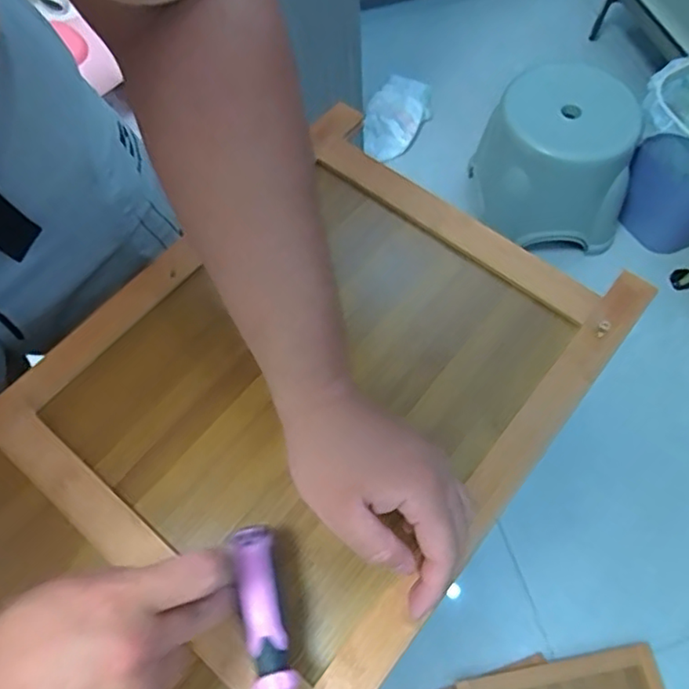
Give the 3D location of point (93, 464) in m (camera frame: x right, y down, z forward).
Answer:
(-0.170, 0.081, 0.410)

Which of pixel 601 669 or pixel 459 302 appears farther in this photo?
pixel 601 669

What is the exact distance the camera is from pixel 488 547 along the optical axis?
1.017 m

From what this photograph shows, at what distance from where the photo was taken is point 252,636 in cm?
31.9

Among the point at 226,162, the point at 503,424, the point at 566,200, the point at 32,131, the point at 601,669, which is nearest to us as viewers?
the point at 226,162

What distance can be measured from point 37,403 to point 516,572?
826 mm

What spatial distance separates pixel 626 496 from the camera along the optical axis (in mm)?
1081

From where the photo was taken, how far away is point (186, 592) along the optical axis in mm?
279

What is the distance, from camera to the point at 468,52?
1510 millimetres

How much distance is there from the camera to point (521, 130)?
1.089m

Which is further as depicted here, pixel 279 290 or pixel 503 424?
pixel 503 424

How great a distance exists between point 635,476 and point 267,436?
0.933m

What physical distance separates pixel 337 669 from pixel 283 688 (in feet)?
0.148

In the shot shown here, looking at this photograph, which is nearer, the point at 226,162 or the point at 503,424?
the point at 226,162

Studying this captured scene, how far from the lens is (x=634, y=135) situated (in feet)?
3.490

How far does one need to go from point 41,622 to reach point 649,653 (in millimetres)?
933

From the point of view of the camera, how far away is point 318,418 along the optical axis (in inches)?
12.33

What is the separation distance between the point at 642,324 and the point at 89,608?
1207mm

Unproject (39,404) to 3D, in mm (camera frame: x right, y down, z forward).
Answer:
(-218, 43, 434)

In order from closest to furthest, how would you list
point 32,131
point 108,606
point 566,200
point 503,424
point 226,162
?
1. point 108,606
2. point 226,162
3. point 503,424
4. point 32,131
5. point 566,200

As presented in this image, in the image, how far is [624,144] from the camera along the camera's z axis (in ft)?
3.474

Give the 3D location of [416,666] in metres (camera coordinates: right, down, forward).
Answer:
(0.112, 0.499, 0.921)

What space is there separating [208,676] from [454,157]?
4.554 feet
